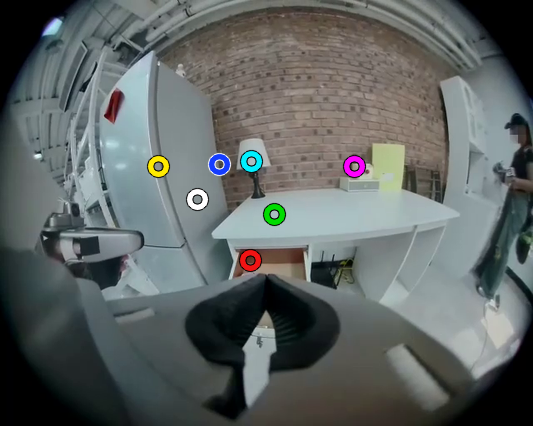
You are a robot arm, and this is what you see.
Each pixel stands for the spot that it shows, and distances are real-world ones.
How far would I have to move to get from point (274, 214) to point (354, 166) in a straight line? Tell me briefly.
The 3D distance between point (274, 214) and point (354, 166) comes to 708mm.
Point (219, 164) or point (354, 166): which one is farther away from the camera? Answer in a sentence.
Measured from the camera, the farther of point (219, 164) and point (354, 166) is point (219, 164).
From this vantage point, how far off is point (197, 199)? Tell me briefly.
The distance from the camera to point (197, 199) is 600mm.
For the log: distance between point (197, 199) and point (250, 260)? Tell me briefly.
The distance of point (197, 199) from point (250, 260) is about 407mm.
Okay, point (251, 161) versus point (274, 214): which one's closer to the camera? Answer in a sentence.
Between point (274, 214) and point (251, 161), the nearer to the camera turns out to be point (274, 214).
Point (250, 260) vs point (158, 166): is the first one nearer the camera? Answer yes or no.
no
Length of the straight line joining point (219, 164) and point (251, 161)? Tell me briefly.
The estimated distance from point (251, 161) to point (219, 164) is 376mm.
